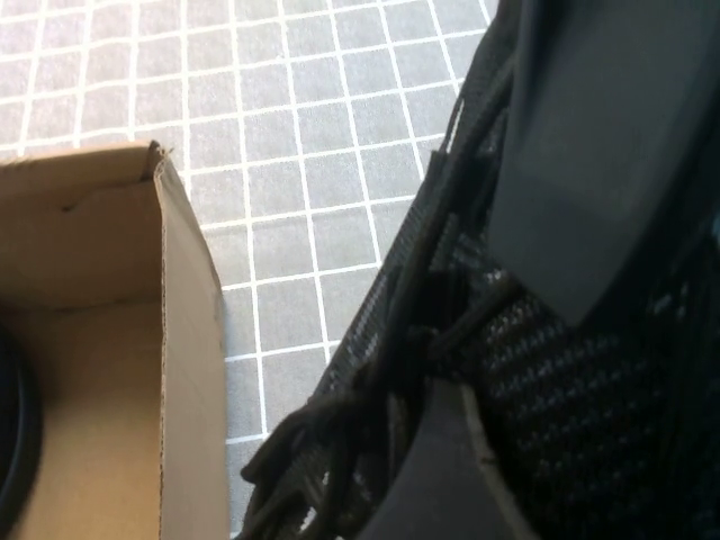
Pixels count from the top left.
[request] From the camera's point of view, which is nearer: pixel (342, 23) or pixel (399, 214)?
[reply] pixel (399, 214)
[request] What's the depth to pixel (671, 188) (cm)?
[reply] 7.1
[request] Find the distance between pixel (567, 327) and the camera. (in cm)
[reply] 8.9
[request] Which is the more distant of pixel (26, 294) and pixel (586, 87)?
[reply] pixel (26, 294)
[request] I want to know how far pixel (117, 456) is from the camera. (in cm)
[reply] 35.8
